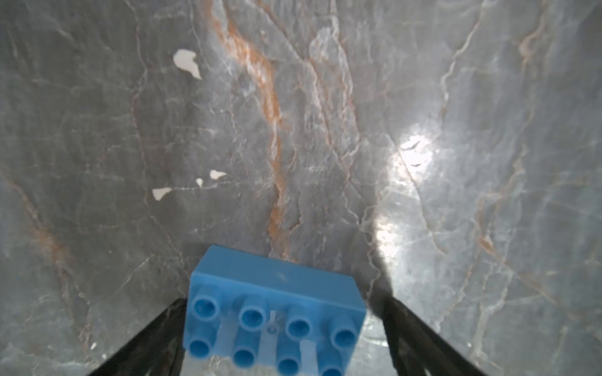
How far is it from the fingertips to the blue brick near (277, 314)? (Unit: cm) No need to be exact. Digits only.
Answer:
2
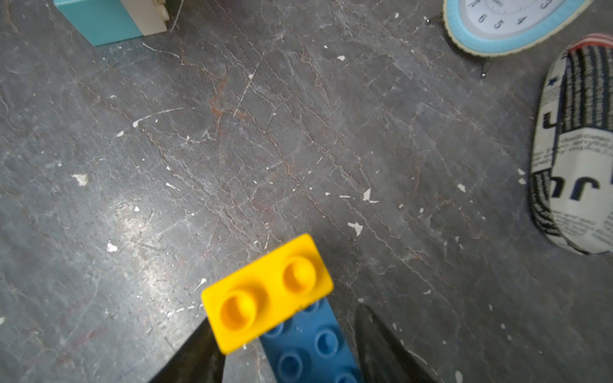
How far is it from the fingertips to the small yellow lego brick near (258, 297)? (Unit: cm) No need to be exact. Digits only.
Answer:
5
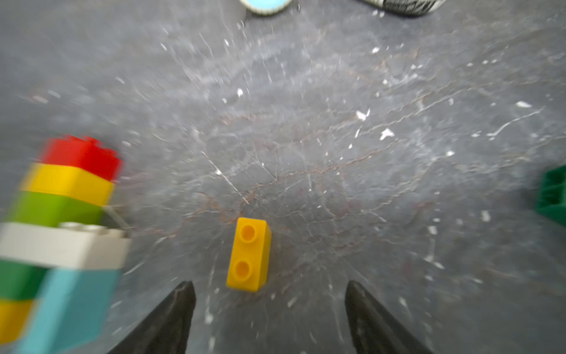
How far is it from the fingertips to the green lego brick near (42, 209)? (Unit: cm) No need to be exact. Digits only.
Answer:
15
